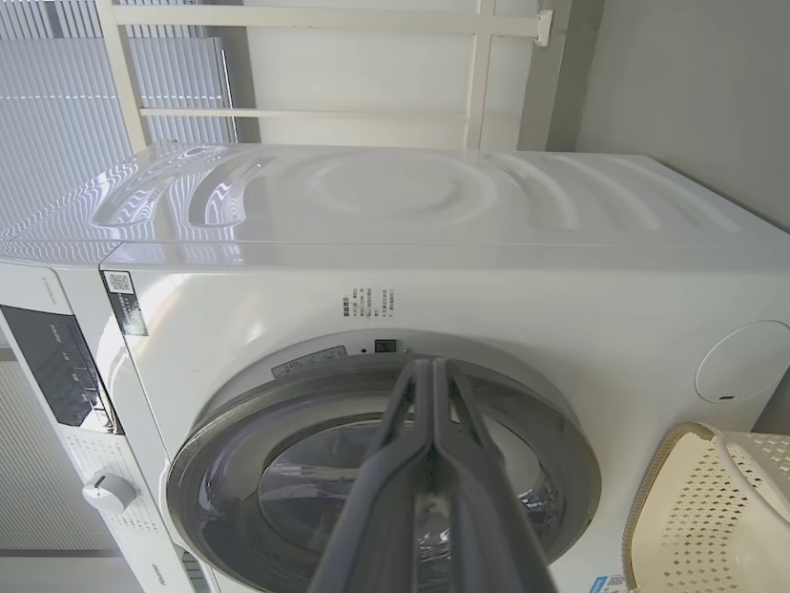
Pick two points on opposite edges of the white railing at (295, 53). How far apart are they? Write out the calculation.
Physical size ≈ 82.2 cm
Endpoints: (107, 53), (489, 53)
Size in pixels = 489 - 107 = 382 px
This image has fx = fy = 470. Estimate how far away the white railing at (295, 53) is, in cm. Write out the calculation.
Depth = focal length × physical size / size in pixels = 470 × 82.2 / 382 = 101.1 cm
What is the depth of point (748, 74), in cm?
53.7
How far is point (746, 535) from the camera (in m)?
0.551
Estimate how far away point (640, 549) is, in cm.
57.0
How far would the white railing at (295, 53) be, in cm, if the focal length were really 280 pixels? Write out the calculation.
Depth = focal length × physical size / size in pixels = 280 × 82.2 / 382 = 60.3 cm
